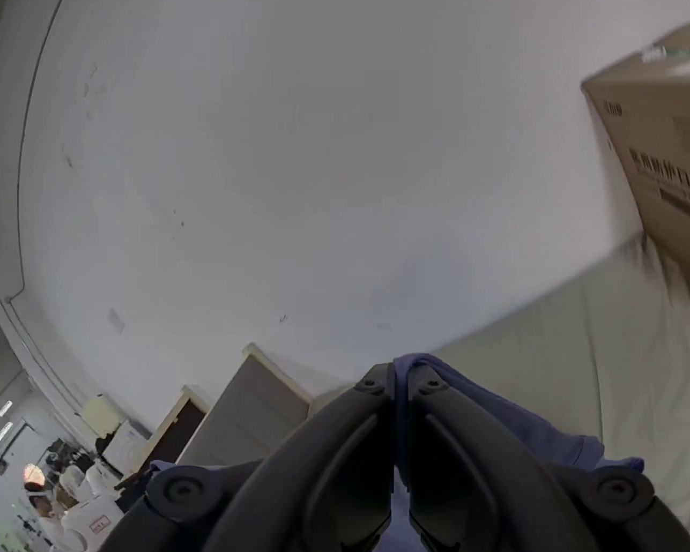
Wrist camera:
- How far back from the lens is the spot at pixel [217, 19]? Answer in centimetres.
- Around 68.0 centimetres.
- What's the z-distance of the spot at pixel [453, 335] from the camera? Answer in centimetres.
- Around 100.3 centimetres.
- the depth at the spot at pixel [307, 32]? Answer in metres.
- Around 0.651 metres.
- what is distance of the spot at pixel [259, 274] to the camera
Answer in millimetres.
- Around 1111 millimetres.
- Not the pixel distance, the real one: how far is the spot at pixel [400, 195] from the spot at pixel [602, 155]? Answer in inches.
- Around 23.6 inches.
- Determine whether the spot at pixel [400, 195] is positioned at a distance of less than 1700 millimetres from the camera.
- Yep.
